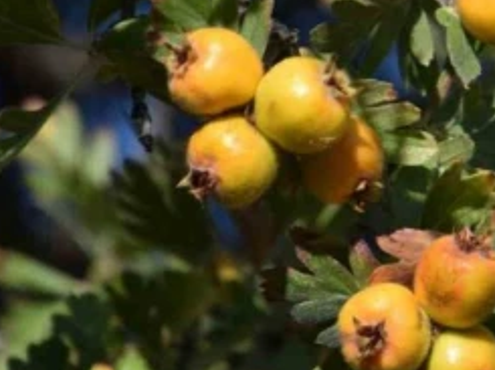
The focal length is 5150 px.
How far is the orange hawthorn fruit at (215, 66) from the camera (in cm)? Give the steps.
Endpoints: (168, 70), (264, 70)
Actual size ~ 2.0 cm
Apparent size = 264 - 168 = 96 px
Depth = focal length * actual size / apparent size = 5150 * 2.0 / 96 = 107.3 cm
